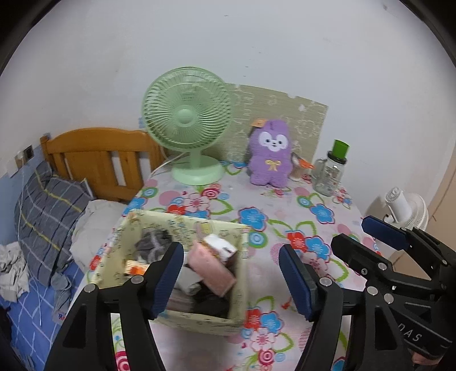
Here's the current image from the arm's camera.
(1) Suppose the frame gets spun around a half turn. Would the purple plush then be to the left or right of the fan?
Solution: Left.
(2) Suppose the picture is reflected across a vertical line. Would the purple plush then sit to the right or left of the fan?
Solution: Left.
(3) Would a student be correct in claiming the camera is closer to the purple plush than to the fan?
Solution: No.
